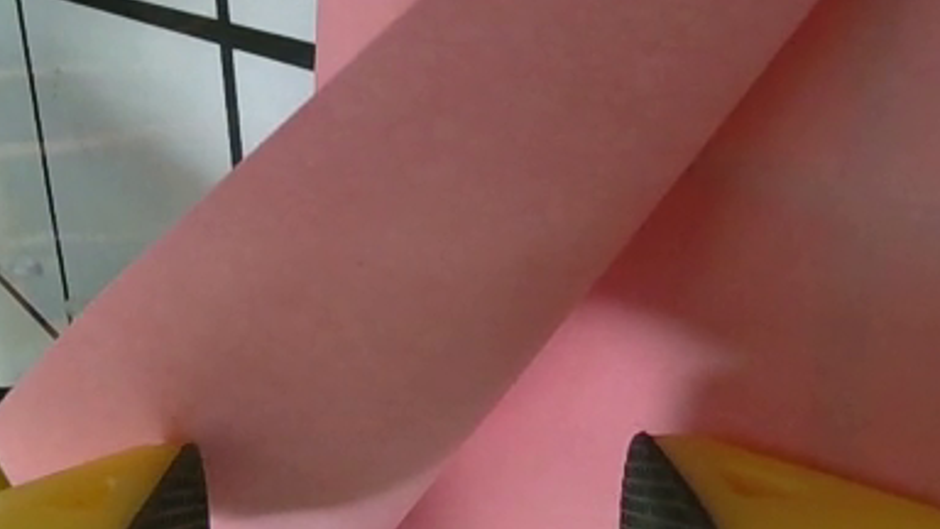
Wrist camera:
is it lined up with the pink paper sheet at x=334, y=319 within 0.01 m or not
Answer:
nope
